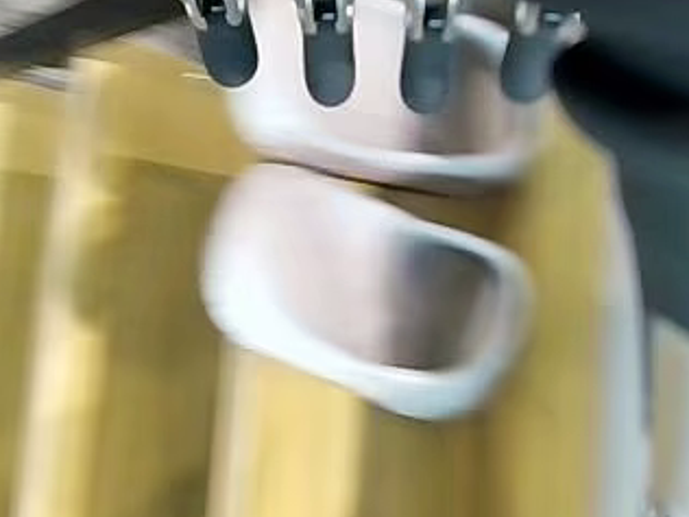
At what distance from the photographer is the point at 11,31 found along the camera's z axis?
43.1cm

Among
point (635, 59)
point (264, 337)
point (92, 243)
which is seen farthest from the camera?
point (92, 243)

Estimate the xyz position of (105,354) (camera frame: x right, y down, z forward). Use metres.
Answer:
(-0.140, 0.056, 0.434)

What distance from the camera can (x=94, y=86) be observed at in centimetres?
41.6

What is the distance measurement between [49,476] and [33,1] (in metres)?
0.450

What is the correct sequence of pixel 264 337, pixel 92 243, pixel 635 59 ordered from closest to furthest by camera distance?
pixel 635 59 → pixel 264 337 → pixel 92 243

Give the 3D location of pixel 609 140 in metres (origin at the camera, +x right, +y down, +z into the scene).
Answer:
(0.031, -0.014, 0.076)

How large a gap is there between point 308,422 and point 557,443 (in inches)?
6.90

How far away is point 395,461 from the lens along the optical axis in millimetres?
375

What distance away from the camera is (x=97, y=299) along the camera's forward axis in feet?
1.405

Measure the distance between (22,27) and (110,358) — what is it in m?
0.204

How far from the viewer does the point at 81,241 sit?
16.57 inches

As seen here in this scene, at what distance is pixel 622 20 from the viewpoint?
2.41 inches

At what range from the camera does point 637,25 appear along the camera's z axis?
2.36 inches

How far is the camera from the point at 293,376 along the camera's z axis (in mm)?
319

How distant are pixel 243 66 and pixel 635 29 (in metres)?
0.111

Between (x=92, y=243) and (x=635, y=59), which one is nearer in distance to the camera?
(x=635, y=59)

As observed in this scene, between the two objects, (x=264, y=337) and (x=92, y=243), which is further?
(x=92, y=243)

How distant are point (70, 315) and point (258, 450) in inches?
6.84

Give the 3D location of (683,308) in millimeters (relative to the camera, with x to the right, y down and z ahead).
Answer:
(46, 7, 88)

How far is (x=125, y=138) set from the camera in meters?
0.429

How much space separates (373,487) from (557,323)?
0.149 m
